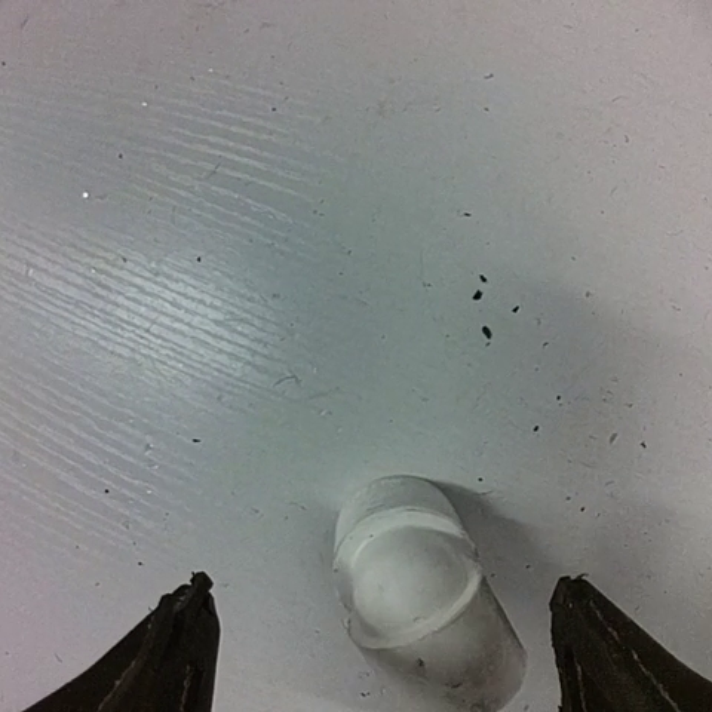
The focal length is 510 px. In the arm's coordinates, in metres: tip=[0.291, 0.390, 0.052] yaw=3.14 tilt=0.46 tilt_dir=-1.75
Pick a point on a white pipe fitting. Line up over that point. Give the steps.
White pipe fitting: at (420, 583)
Where the gripper would land: (390, 605)
Gap right in the image ≈ 0.007 m
Gap up in the image ≈ 0.005 m
Image right, in the arm's axes = (cos(yaw), sin(yaw)) = (cos(3.14), sin(3.14)) = (-1.000, 0.002)
Image up, in the arm's axes = (-sin(yaw), cos(yaw)) = (-0.002, -1.000)
Move = gap right × image right + gap up × image up = 0.007 × (-1.000, 0.002) + 0.005 × (-0.002, -1.000) = (-0.007, -0.005) m
New position = tip + move = (0.291, 0.390) + (-0.007, -0.005) = (0.284, 0.385) m
Length of the move = √((-0.007)² + (-0.005)²) = 0.009 m
Lined up before moving (within 0.02 m)? 0.009 < 0.02, so yes
